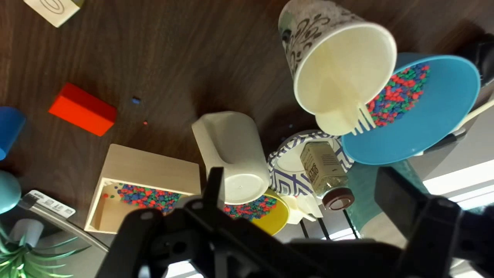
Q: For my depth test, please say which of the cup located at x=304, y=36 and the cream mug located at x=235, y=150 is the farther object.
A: Seen from the camera, of the cup located at x=304, y=36 and the cream mug located at x=235, y=150 the further one is the cream mug.
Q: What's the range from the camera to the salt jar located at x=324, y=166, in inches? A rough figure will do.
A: The salt jar located at x=324, y=166 is at a depth of 17 inches.
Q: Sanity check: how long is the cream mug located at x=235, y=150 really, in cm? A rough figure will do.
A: Physically, the cream mug located at x=235, y=150 is about 13 centimeters in length.
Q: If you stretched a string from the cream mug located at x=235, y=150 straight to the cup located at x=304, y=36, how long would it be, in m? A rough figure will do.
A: The 3D distance between the cream mug located at x=235, y=150 and the cup located at x=304, y=36 comes to 0.16 meters.
